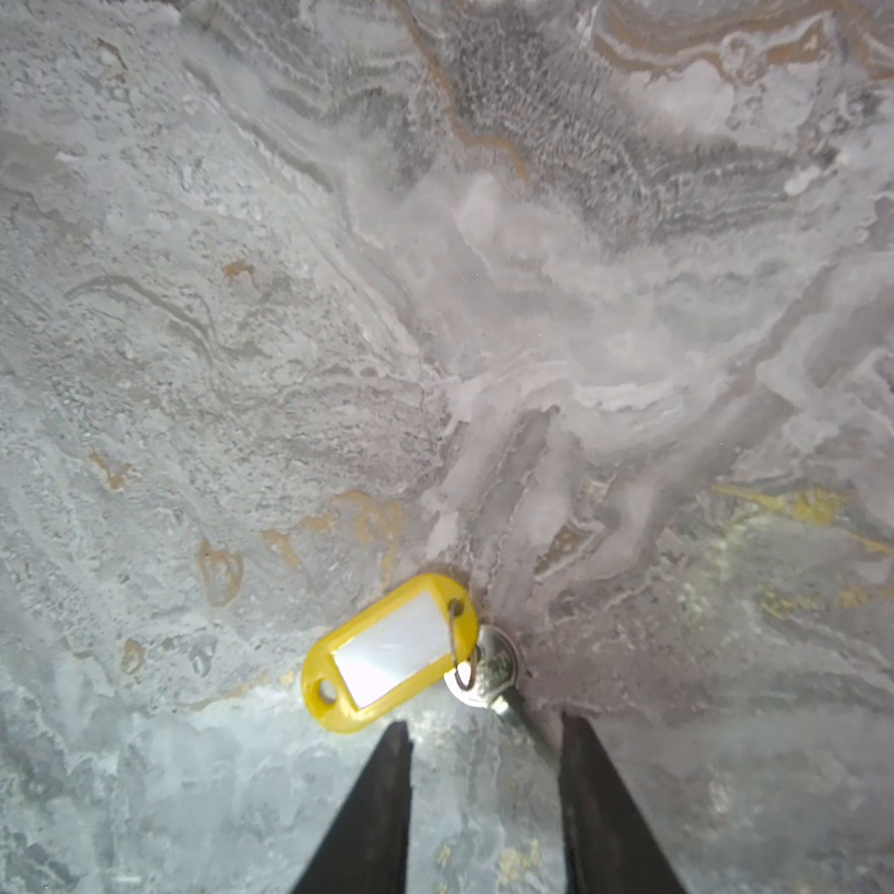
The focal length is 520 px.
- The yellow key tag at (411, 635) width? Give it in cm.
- 2.2 cm.
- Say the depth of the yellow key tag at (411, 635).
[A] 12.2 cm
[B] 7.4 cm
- [A] 12.2 cm
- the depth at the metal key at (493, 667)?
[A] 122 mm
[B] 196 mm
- [A] 122 mm
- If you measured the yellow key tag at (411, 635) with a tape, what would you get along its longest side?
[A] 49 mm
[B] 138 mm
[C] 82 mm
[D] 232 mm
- [A] 49 mm
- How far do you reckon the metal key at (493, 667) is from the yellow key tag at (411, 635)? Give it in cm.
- 2.0 cm.
